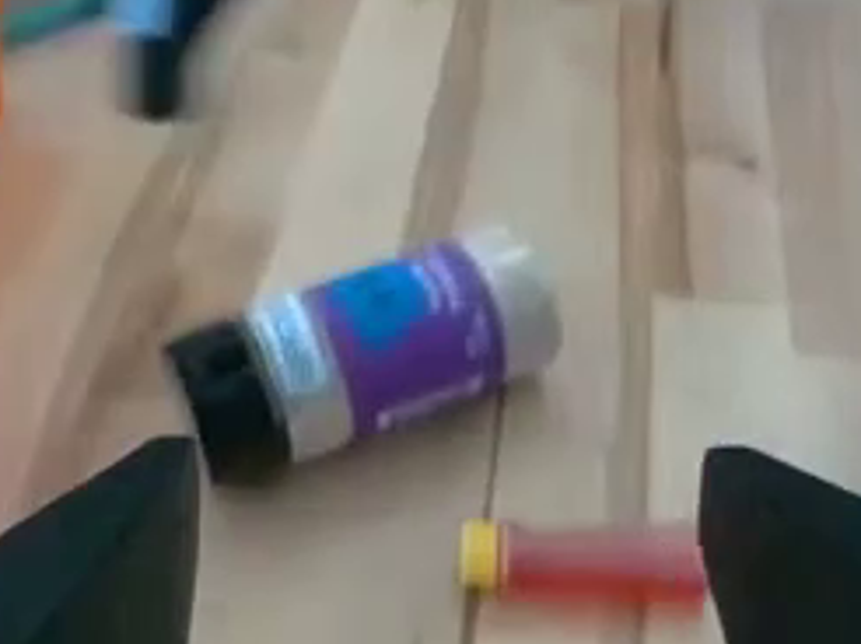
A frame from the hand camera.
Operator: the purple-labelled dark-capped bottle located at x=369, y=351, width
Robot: The estimated width of the purple-labelled dark-capped bottle located at x=369, y=351 is 0.047 m.
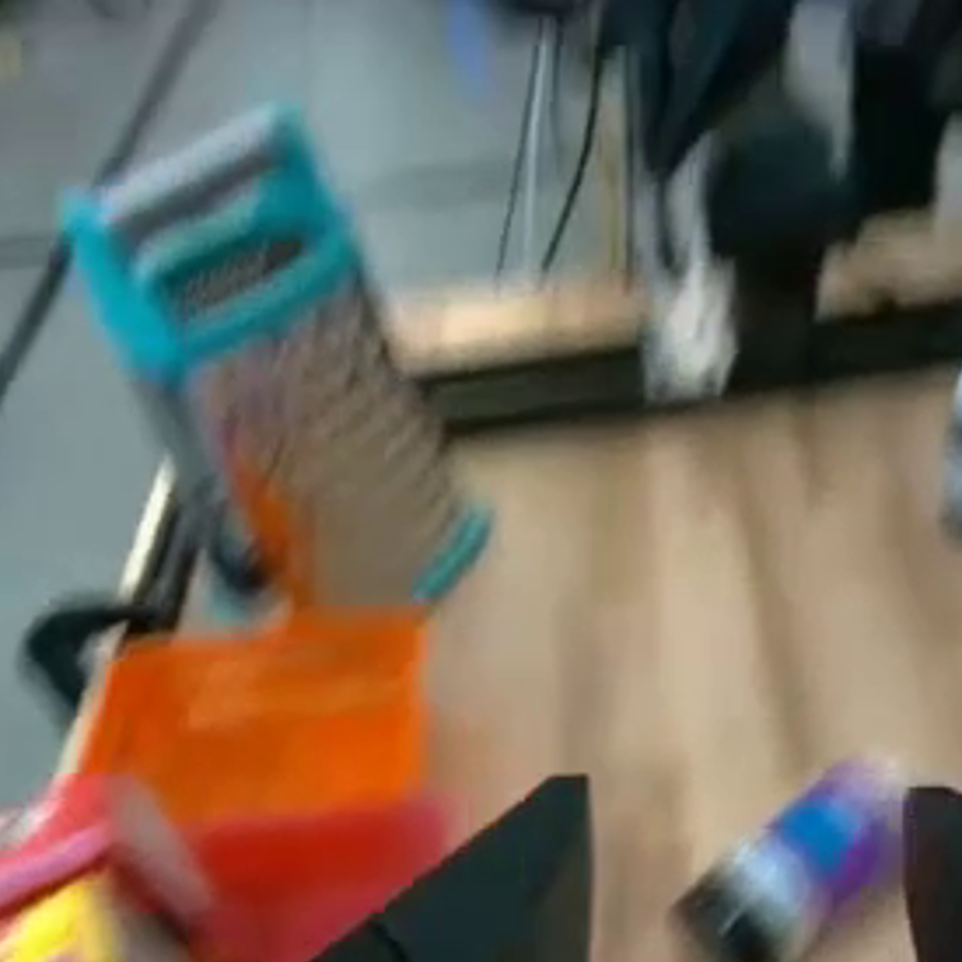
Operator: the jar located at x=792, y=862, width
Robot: The estimated width of the jar located at x=792, y=862 is 0.048 m.
